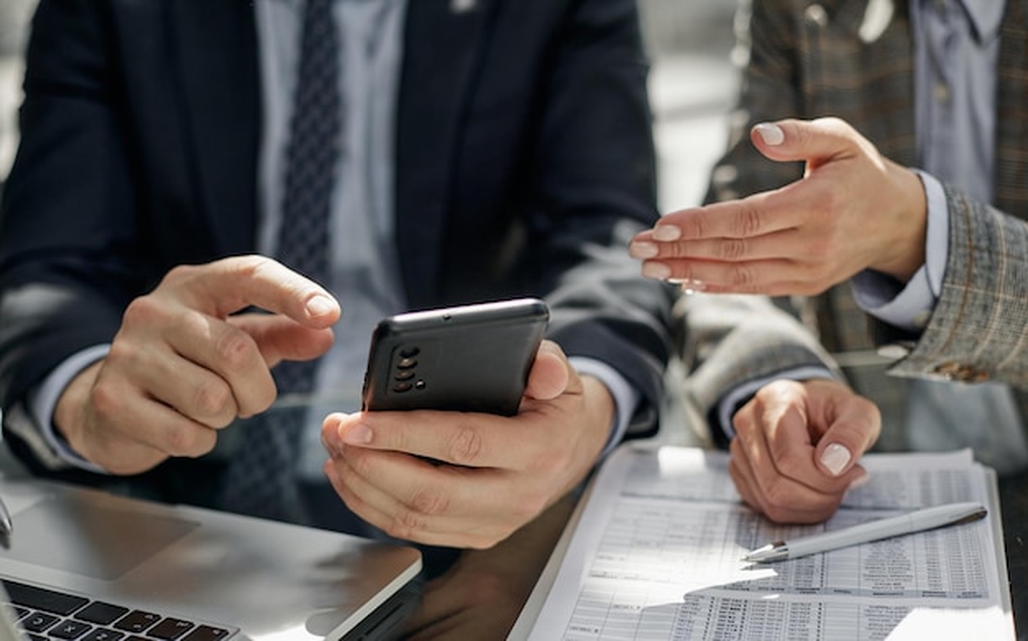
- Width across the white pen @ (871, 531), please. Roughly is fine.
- 1 centimeter
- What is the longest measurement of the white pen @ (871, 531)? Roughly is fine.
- 12 centimeters
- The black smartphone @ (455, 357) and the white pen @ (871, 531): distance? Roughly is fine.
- 23 centimeters
